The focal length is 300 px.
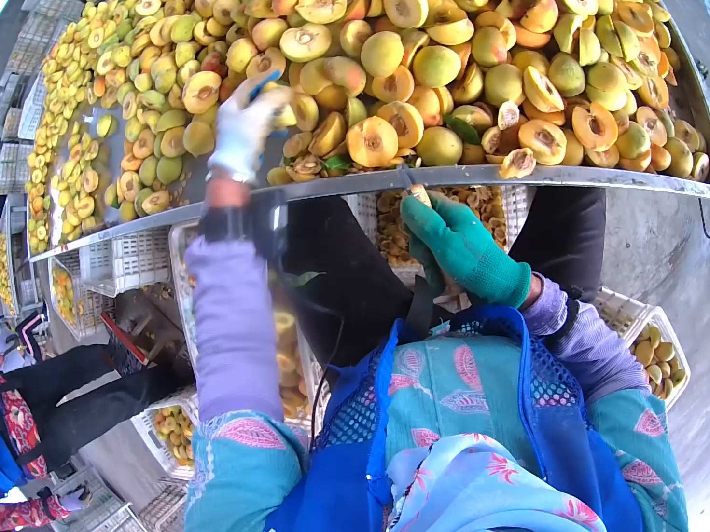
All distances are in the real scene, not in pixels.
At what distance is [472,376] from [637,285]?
0.846 m

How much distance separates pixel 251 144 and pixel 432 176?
193 millimetres

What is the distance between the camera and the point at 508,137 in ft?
0.966

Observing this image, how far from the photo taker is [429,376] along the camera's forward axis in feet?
0.788

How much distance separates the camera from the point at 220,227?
27.4 cm

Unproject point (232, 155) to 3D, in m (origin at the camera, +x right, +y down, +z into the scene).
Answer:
(-0.125, -0.113, 0.269)

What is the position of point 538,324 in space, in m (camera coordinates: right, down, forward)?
(0.170, 0.054, 0.234)

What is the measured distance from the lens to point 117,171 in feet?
1.670

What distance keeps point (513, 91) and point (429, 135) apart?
11.7cm

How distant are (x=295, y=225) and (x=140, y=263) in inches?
31.63

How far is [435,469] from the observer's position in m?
0.123

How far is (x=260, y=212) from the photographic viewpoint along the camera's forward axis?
0.922 ft

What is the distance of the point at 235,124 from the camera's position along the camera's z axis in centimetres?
25.8

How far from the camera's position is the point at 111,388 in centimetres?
76.5

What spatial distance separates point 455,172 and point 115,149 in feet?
2.520

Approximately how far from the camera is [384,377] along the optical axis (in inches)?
8.45

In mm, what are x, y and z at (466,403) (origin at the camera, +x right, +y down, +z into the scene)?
(89, 111, 209)

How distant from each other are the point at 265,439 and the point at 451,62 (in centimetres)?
41.6
